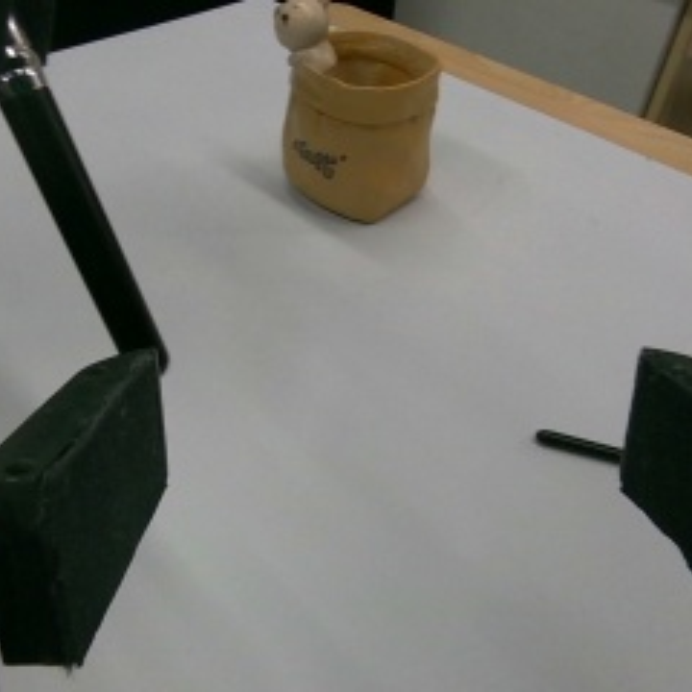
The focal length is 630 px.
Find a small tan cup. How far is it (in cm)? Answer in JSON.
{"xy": [358, 113], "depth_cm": 30.3}
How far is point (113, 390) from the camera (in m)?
0.084
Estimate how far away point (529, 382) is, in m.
0.271
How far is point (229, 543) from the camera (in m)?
0.216
